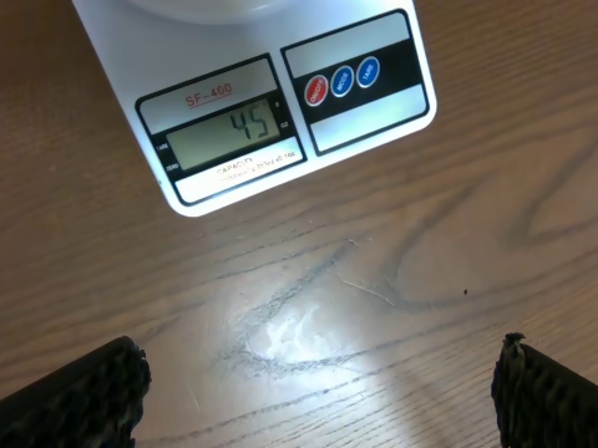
hand lined up w/ the scale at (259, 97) to within 2 cm? no
How far do I need to slide sideways to line up with the display (cm)? Tell me briefly. Estimate: 4.0 cm to the left.
How far ahead of the fingertips, along the approach axis, is the display (cm)? Tell me briefly. Something like 12.8 cm.
In the wrist image, what vertical offset does the display have from the end effector's pointing axis (cm)? Answer in a sentence. You need 2.7 cm up.
